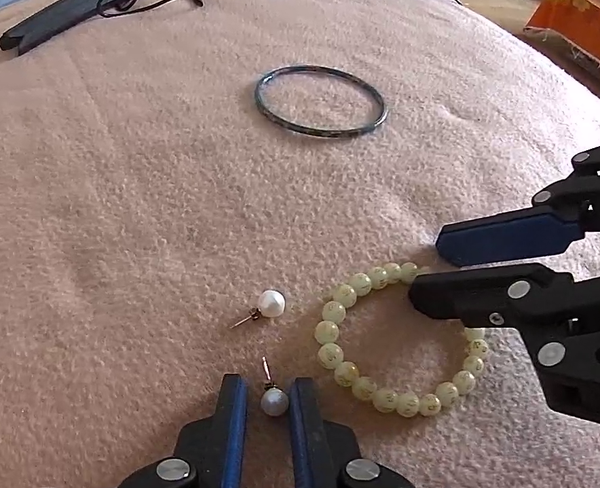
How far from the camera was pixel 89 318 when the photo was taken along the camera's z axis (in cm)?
12.4

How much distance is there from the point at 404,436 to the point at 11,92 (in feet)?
0.90

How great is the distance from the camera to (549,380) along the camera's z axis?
8.0cm

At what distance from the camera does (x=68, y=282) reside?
0.13 meters

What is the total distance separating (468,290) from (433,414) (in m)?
0.04

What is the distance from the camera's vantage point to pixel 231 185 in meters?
0.17

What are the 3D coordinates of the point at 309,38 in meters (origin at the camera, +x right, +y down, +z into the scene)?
(0.009, -0.142, 0.266)

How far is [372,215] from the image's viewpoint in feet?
0.54

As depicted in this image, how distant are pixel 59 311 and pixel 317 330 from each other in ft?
0.28

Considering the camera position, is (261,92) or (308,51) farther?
(308,51)

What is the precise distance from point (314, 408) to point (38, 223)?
0.13 m

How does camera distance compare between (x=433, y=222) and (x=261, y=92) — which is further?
(x=261, y=92)

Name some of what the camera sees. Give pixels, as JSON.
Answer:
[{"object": "pale green bead bracelet", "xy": [398, 340]}, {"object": "dark blue bangle", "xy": [320, 99]}]

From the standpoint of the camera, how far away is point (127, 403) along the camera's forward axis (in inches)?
4.29

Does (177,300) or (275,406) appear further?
(177,300)

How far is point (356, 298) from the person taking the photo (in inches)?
5.48

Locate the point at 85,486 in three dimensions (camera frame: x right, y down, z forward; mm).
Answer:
(-59, 67, 91)

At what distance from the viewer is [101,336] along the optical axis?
0.395 ft
